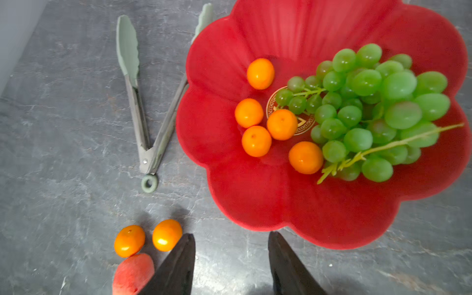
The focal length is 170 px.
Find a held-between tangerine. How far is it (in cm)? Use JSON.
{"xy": [305, 154], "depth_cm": 16.4}
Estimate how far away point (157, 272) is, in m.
0.066
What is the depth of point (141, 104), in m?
0.247
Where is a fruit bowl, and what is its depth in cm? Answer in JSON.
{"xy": [340, 213], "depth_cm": 14.9}
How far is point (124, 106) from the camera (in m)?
0.262
